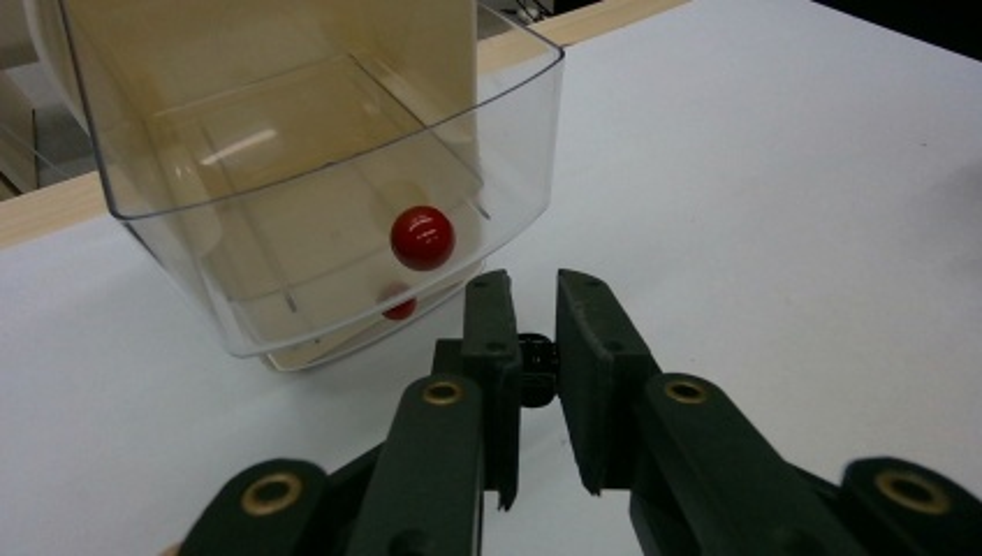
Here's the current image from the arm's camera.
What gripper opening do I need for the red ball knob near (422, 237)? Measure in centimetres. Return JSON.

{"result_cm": 1.7}

